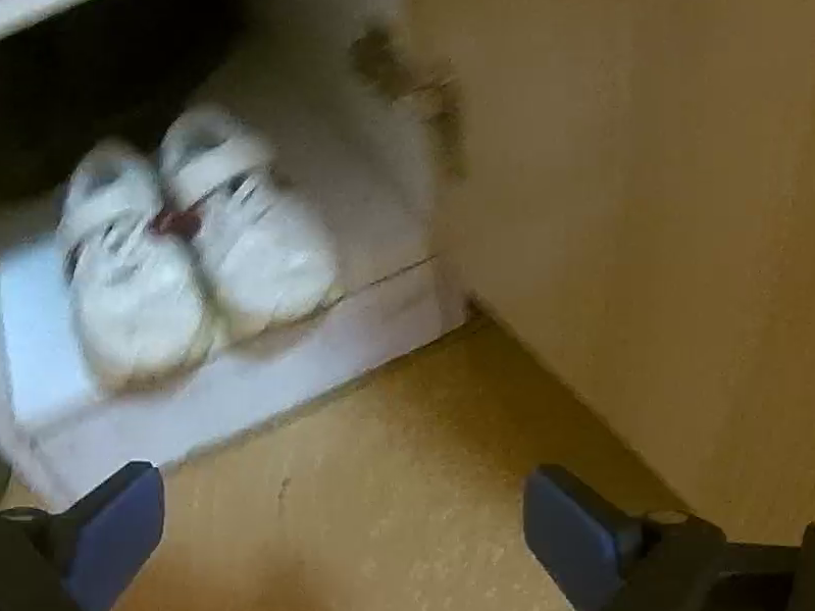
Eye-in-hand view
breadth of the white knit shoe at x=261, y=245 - 2.4 in
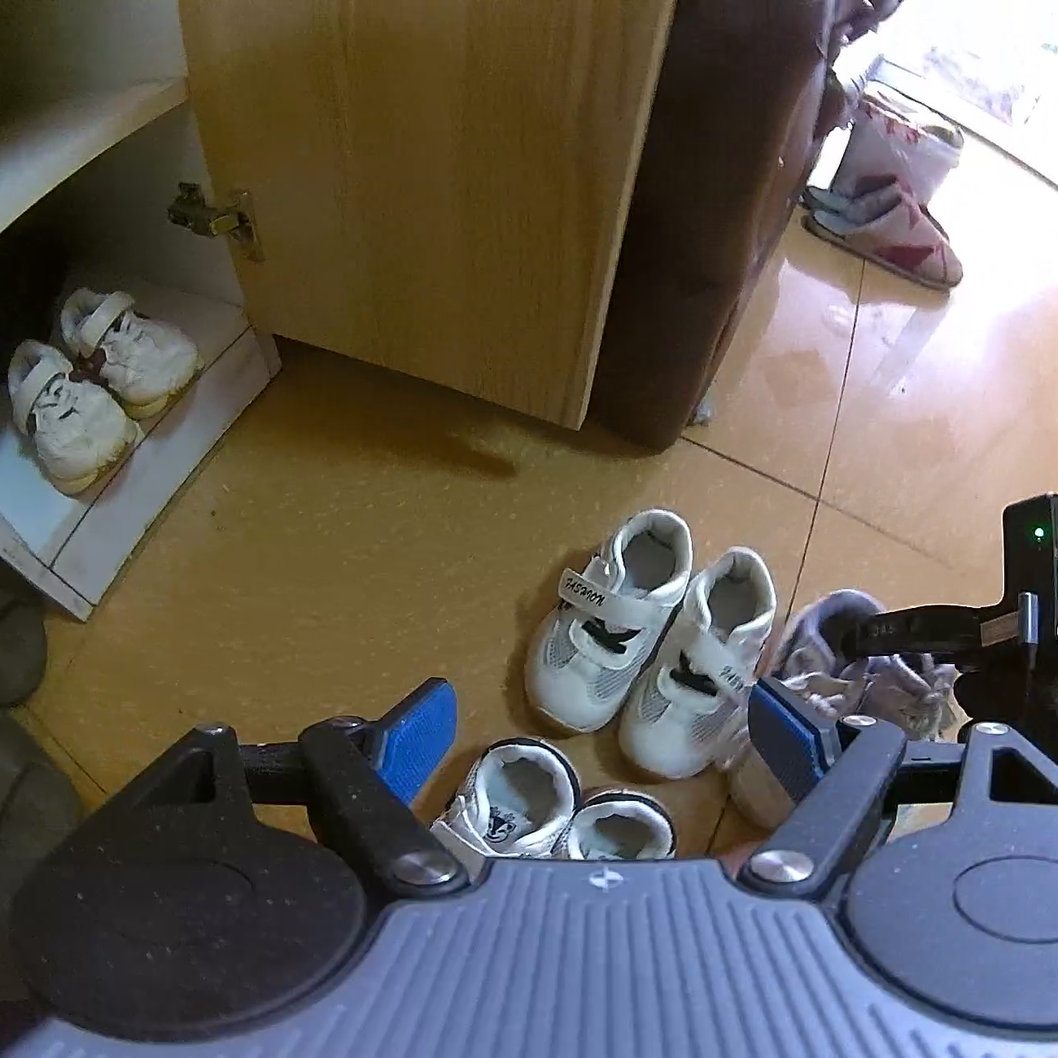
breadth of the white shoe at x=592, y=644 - 2.7 in
